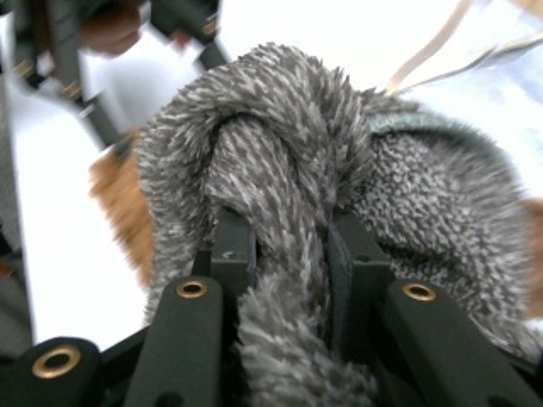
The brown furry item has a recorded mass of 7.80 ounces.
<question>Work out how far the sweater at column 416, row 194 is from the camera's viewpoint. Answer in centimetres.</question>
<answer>9.8 cm</answer>
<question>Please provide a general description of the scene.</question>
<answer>A fuzzy gray fabric item is bunched up between the black jaws of a gripper in the foreground, with brown furry material visible beneath it. A second black mechanical device appears at the upper left, and a translucent item with a pale strap-like edge lies at the upper right. Everything is above a white surface.</answer>
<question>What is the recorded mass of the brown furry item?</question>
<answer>7.80 ounces</answer>
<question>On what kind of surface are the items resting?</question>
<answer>A plain white surface</answer>
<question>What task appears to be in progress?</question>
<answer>Grasping and handling a fuzzy fabric item</answer>
